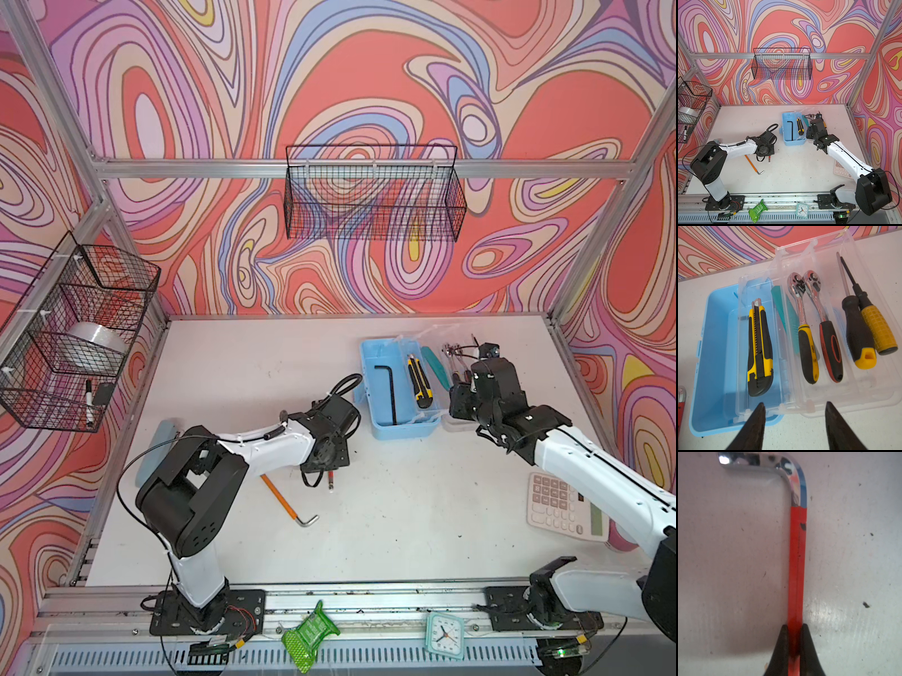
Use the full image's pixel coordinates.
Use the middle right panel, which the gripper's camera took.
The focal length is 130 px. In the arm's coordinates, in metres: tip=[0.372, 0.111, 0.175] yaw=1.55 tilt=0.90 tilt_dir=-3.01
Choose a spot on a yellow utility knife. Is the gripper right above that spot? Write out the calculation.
Yellow utility knife: at (759, 349)
Where the gripper would land: (807, 401)
Gap right in the picture ~ -0.067 m
Gap up in the picture ~ 0.074 m
Picture right, in the arm's axes = (cos(yaw), sin(yaw)) = (cos(1.55), sin(1.55)) = (0.021, 1.000)
Picture up, in the arm's axes = (-sin(yaw), cos(yaw)) = (-1.000, 0.021)
Move = gap right * picture right + gap up * picture up = -0.067 * (0.021, 1.000) + 0.074 * (-1.000, 0.021) = (-0.075, -0.065) m
New position = tip + move = (0.372, 0.111) + (-0.075, -0.065) = (0.297, 0.046) m
Distance to move = sqrt((-0.075)**2 + (-0.065)**2) = 0.099 m
Lined up (within 0.02 m)? 0.099 >= 0.02, so no
